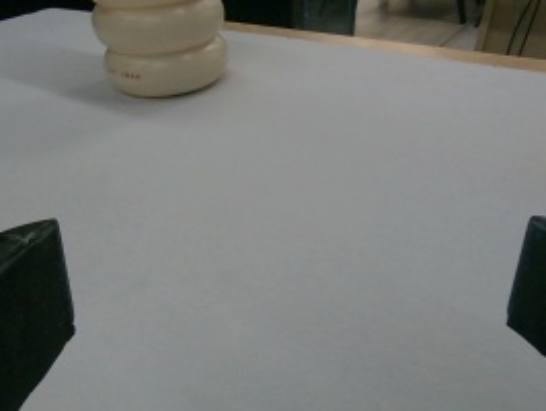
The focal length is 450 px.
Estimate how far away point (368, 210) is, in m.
0.23
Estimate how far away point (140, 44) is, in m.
0.32
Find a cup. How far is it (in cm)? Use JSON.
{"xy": [163, 46], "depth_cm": 32.5}
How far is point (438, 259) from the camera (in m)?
0.19
